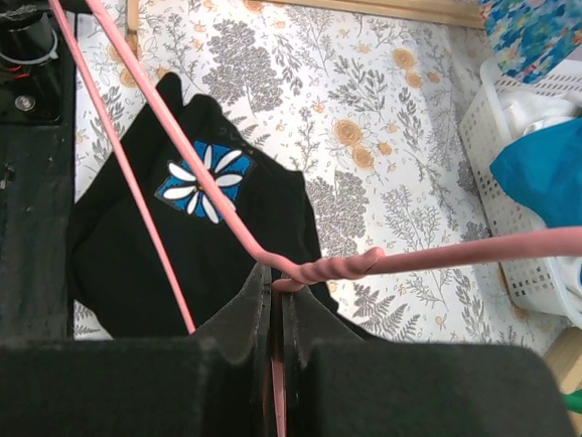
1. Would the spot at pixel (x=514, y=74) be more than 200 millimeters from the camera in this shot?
yes
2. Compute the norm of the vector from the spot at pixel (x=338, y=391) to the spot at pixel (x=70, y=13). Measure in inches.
roughly 23.3 inches
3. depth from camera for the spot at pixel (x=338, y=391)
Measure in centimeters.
About 3.3 centimeters from the camera.
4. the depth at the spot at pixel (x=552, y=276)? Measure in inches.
About 16.4 inches from the camera.
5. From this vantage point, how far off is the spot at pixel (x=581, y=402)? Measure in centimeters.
It's roughly 25.4 centimeters from the lens.
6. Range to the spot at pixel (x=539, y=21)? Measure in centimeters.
The depth is 41.9 centimeters.
